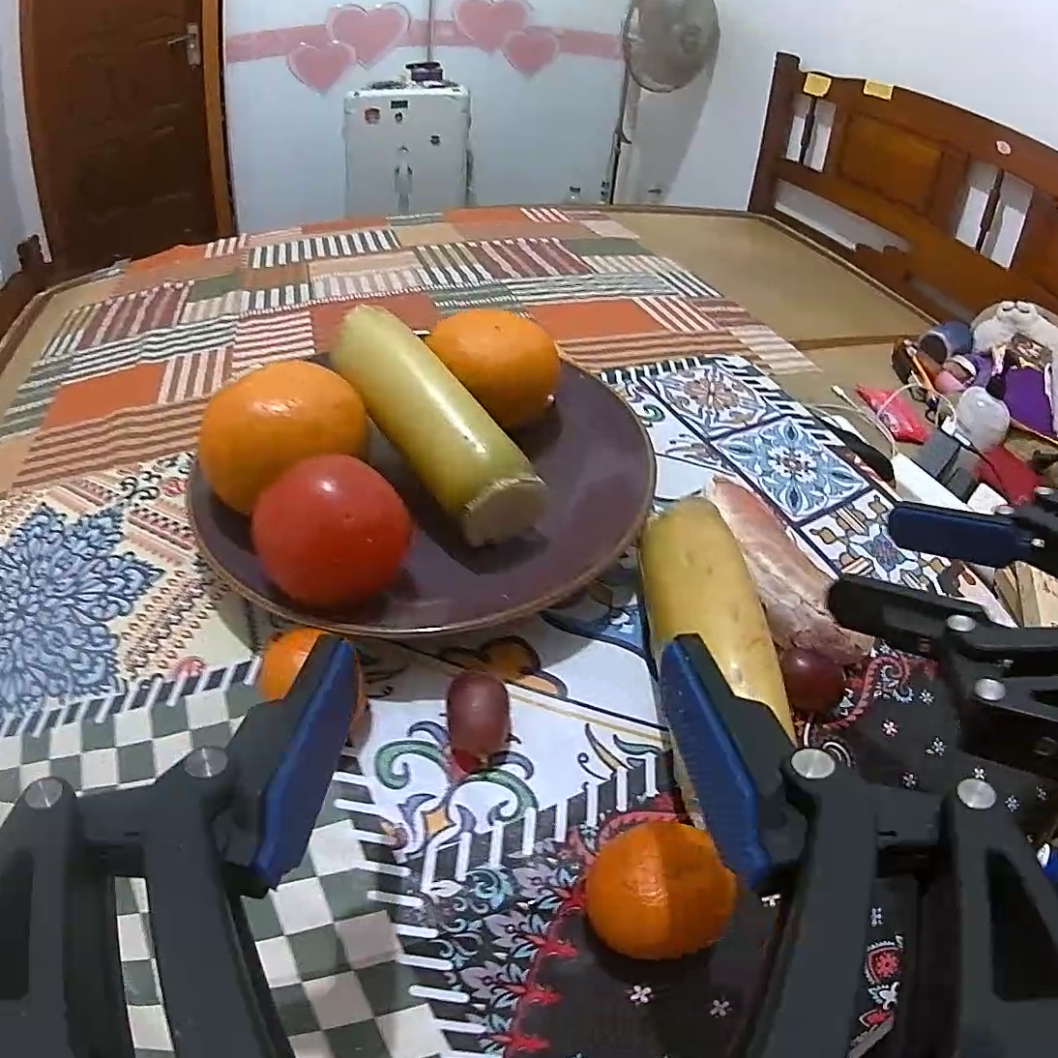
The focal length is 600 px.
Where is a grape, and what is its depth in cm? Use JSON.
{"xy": [475, 712], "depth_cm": 16.4}
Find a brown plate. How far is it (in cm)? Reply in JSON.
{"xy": [599, 488], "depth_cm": 24.1}
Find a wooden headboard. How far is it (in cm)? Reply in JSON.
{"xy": [946, 178], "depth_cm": 92.2}
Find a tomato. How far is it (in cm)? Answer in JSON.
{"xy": [329, 529], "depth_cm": 16.8}
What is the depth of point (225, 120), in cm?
149.1
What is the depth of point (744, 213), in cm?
150.8
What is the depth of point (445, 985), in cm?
11.3
